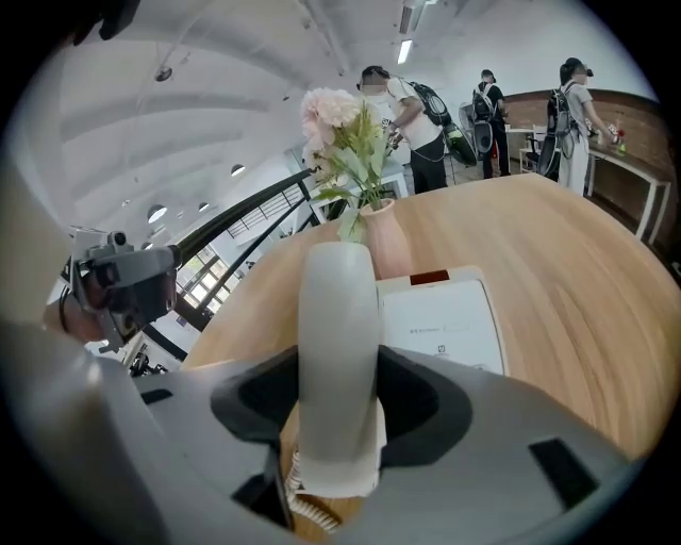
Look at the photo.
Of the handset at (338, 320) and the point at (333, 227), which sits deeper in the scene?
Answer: The point at (333, 227)
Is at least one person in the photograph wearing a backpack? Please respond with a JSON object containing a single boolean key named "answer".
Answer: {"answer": true}
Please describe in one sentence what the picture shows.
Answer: A gripper holds a white telephone handset above a wooden table bearing the telephone's base and a pink vase of flowers, while people wearing backpacks stand in the background of a white-walled room.
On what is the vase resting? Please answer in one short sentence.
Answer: The vase is resting on a wooden table.
